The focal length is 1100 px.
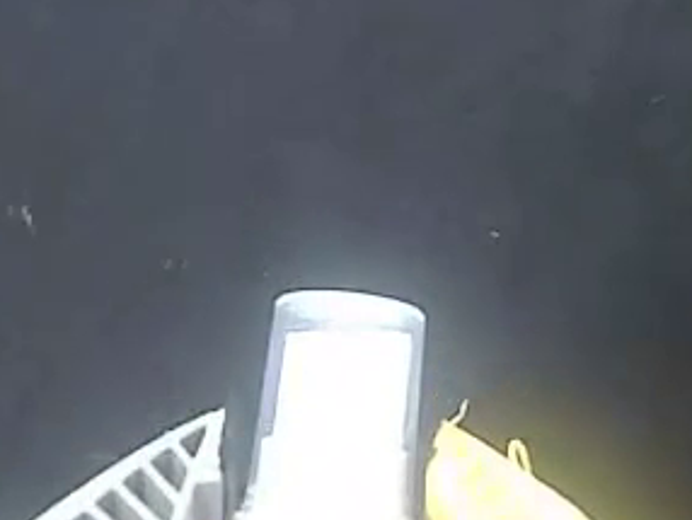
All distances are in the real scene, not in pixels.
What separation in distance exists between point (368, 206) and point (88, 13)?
0.272ft

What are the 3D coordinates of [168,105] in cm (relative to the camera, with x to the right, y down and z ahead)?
(-4.1, -3.6, 25.6)

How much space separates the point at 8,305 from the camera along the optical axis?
0.847ft

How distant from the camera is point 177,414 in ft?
0.812

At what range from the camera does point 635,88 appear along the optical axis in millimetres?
238

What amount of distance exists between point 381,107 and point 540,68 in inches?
1.42

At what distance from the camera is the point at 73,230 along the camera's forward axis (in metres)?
0.257

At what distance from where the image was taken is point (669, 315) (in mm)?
231

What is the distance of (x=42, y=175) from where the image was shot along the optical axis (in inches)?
10.23

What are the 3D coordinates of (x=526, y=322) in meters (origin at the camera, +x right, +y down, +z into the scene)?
(0.039, 0.014, 0.236)

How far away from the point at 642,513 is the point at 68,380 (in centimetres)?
13.0

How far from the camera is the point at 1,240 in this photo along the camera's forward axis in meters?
0.260

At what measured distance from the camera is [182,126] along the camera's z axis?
0.836 ft

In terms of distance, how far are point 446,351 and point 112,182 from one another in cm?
8.7

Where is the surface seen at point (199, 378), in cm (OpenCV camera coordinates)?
(-3.3, 2.7, 24.8)

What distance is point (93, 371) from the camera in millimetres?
253
